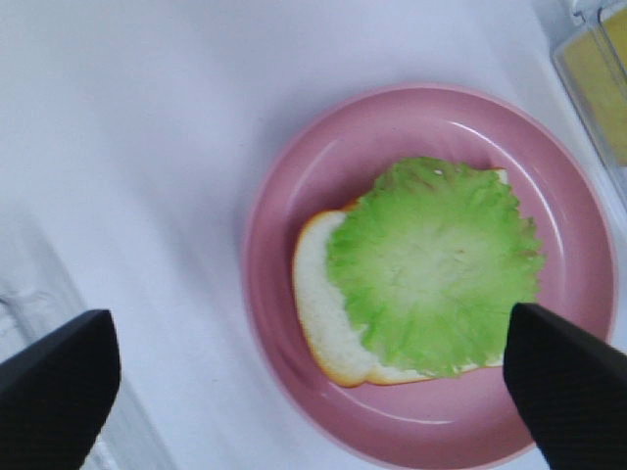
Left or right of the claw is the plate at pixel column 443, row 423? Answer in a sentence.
For alignment with the plate at pixel column 443, row 423, the direction of travel is right.

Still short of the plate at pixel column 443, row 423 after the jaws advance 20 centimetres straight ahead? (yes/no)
no

